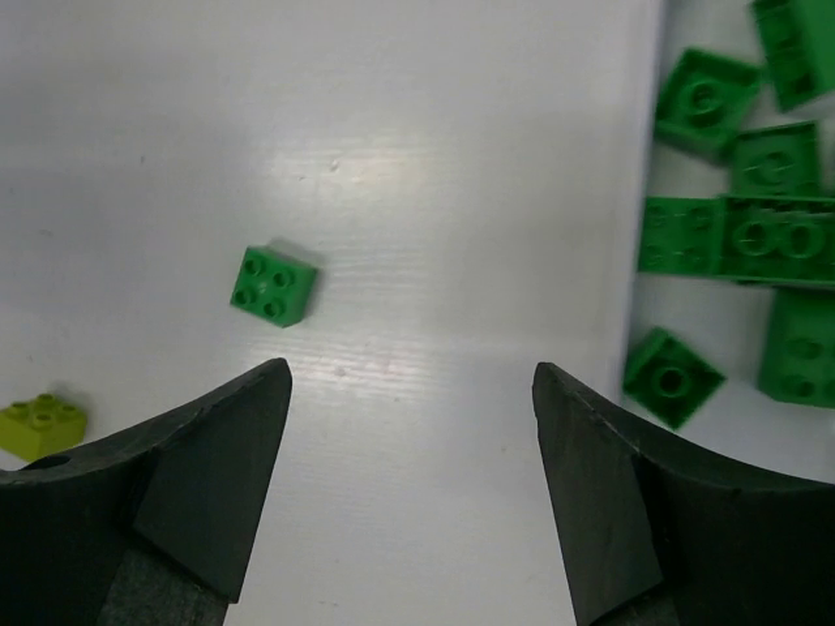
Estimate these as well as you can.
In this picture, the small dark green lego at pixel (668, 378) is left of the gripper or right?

Right!

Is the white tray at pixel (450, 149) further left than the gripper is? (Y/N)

N

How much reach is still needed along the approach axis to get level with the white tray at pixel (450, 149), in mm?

Roughly 132 mm.

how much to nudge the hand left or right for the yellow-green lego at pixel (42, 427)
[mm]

Looks like 206 mm to the left.

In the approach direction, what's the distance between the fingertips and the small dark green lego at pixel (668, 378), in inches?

About 1.5 in along the axis.

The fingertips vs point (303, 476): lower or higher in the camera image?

In the camera image, the fingertips appear higher than point (303, 476).

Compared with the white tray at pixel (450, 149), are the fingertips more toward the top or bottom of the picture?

The fingertips are closer to the bottom edge than the white tray at pixel (450, 149).

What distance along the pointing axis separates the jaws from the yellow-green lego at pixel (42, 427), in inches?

1.8 in along the approach axis.

